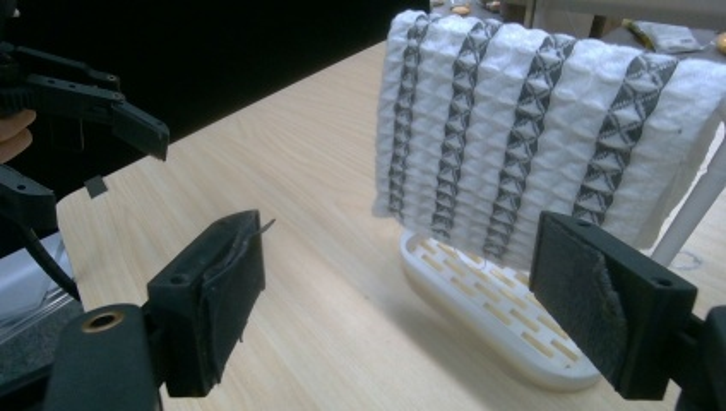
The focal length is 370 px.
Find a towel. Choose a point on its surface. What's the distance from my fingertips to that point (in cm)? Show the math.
Where the fingertips would meet: at (391, 227), depth ~ 11.2 cm
Towel: at (538, 120), depth ~ 15.3 cm
Forward = object depth - fingertip depth = 15.3 - 11.2 = 4.1 cm
Right of the fingertips ~ 6.4 cm
Down from the fingertips ~ -4.1 cm
Total distance = sqrt(forward**2 + right**2 + down**2) = sqrt(4.1**2 + 6.4**2 + (-4.1)**2) = 8.6 cm
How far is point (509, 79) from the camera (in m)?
0.15
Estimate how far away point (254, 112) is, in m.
0.56
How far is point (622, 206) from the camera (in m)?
0.15
